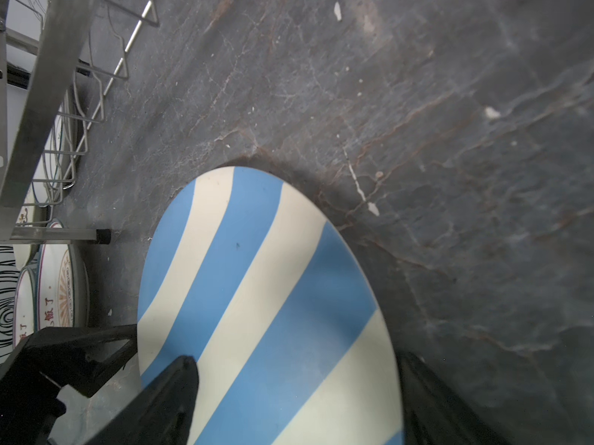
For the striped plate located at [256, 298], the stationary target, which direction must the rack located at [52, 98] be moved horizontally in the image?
Right
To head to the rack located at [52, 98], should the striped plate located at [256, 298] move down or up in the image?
Up
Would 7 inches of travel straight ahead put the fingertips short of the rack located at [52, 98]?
No
